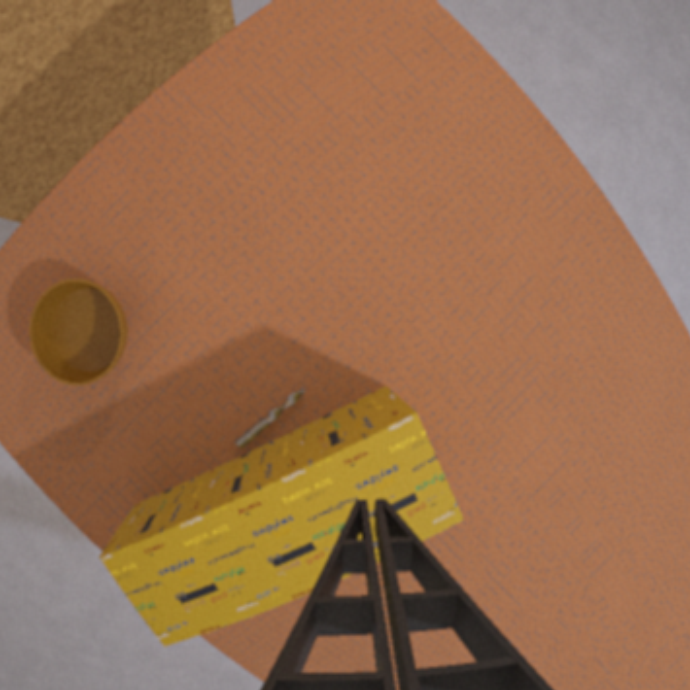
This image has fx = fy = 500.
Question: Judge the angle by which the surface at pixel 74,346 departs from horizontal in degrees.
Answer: around 0°

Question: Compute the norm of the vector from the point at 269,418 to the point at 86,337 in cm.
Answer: around 15 centimeters

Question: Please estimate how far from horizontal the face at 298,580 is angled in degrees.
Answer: around 0°

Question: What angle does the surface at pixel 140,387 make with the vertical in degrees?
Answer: around 90°

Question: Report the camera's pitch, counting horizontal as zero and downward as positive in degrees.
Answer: around 81°

